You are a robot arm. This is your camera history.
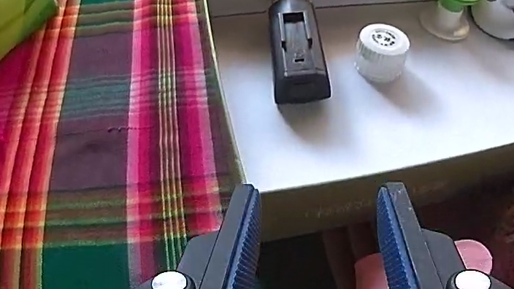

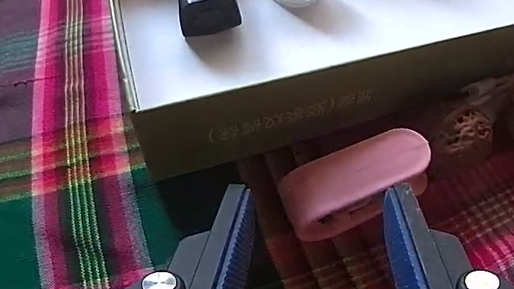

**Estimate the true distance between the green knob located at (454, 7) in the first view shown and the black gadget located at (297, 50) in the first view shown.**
Best guess: 0.107 m.

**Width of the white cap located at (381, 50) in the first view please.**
My estimate is 0.027 m.

